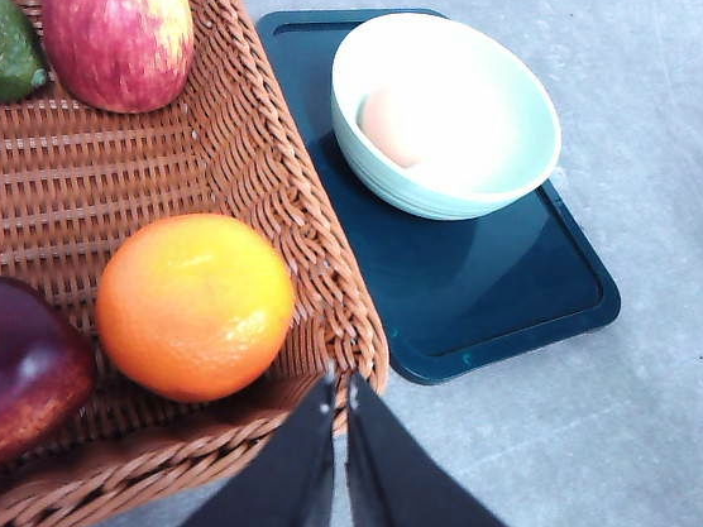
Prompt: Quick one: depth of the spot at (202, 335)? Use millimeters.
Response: Its depth is about 206 millimeters.

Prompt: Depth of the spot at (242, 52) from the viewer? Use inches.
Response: The spot at (242, 52) sits about 11.4 inches away.

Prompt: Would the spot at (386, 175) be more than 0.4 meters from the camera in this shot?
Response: no

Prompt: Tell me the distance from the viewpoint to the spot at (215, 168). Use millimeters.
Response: Looks like 305 millimeters.

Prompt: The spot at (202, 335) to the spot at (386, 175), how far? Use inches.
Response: approx 5.3 inches

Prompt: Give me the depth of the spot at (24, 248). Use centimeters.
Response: Depth: 26.4 centimeters.

